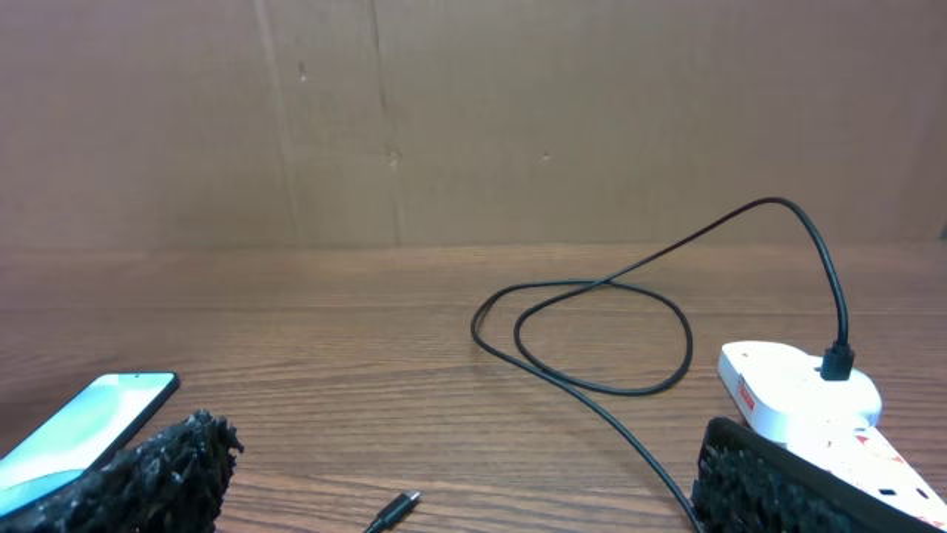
Which way, and how far, should the hand shift sideways to be centered on the phone located at column 96, row 422?
a. right 28 cm
b. left 28 cm
Answer:
b
What is the distance that the fingertips are from the connector located at column 839, row 354?
a. 14 cm
b. 28 cm
Answer:
b
What is the forward (approach-axis) distance from the jaw tips to the phone located at column 96, row 422?
a. 13 cm
b. 20 cm
c. 8 cm
d. 5 cm
Answer:
b
